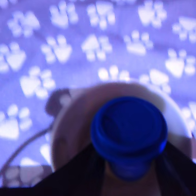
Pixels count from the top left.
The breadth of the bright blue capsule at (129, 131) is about 3.0 cm.
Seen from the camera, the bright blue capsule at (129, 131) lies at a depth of 9.3 cm.
